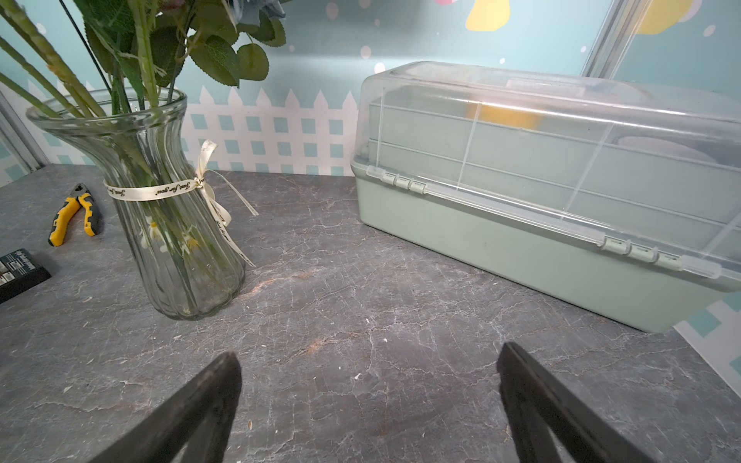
Question: Where, left or right, would the ribbon at pixel [148, 193] be in a top-bottom flipped copy of the picture?
Answer: left

Question: After a vertical flip of this frame, where would the vase at pixel [191, 267] appear: right or left?
Answer: left

Question: Splitting the image down the middle, would the right piece hold less or more of the plastic box at pixel [569, 182] than the left piece?
Answer: more

Question: Scanning sideways across the image, starting from which edge, left or right, would the vase at pixel [191, 267] turn up sooner?
Answer: left

